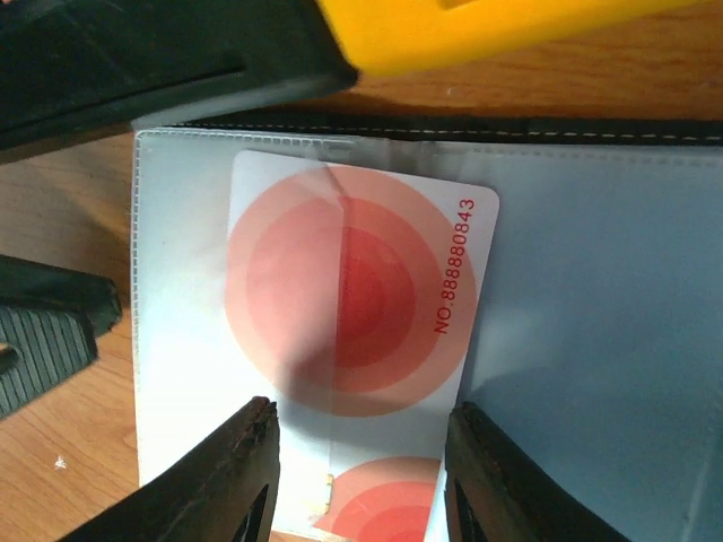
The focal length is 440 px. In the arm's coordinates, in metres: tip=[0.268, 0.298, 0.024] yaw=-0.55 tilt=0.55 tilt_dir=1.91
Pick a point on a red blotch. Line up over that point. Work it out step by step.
Red blotch: at (356, 294)
Going straight down, the gripper lands at: (371, 415)
Error right in the picture ≈ -0.003 m
Error up in the picture ≈ 0.026 m
Picture right, in the arm's axes = (cos(yaw), sin(yaw)) = (cos(-0.55), sin(-0.55)) = (0.853, -0.523)
Picture up, in the arm's axes = (-sin(yaw), cos(yaw)) = (0.523, 0.853)
Move = error right * picture right + error up * picture up = -0.003 * (0.853, -0.523) + 0.026 * (0.523, 0.853) = (0.011, 0.024) m
Goal = tip + move = (0.268, 0.298) + (0.011, 0.024) = (0.279, 0.322) m
Length of the move = sqrt(0.011^2 + 0.024^2) = 0.026 m
Already lined up (within 0.02 m)? 0.026 >= 0.02, so no
